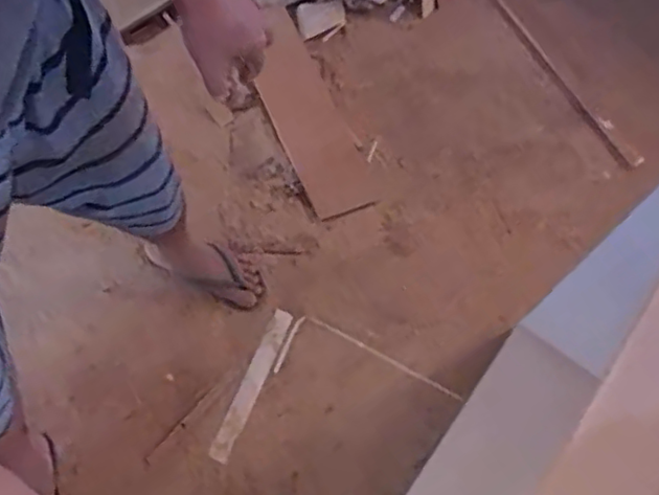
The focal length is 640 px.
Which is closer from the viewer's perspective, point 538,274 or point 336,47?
point 538,274

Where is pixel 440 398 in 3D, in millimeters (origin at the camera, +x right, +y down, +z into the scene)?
(229, 309, 1302)

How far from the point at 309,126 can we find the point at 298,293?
0.42m

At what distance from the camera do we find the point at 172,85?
1.45 m

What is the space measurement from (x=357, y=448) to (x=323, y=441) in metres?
0.07

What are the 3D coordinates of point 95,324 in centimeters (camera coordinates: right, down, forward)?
(-45.7, 15.1, 125.0)

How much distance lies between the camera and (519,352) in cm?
132.2

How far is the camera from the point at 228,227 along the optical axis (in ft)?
4.43

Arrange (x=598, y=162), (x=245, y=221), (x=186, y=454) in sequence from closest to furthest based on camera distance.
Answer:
(x=186, y=454) → (x=245, y=221) → (x=598, y=162)

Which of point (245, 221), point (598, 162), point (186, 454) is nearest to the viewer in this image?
point (186, 454)

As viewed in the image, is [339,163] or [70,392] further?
[339,163]

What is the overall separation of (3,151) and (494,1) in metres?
1.50

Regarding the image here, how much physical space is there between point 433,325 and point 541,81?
746 millimetres

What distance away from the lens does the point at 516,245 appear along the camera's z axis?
143.8 centimetres

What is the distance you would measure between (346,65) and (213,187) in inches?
18.43

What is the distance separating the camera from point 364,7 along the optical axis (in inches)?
65.11

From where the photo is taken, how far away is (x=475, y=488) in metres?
1.23

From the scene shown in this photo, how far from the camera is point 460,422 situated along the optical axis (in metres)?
1.29

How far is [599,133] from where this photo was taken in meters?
1.60

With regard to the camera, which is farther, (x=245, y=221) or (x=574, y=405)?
(x=245, y=221)

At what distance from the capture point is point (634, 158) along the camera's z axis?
5.142 feet

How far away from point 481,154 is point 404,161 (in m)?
0.19

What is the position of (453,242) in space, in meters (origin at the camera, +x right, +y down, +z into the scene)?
(0.280, -0.012, 1.429)
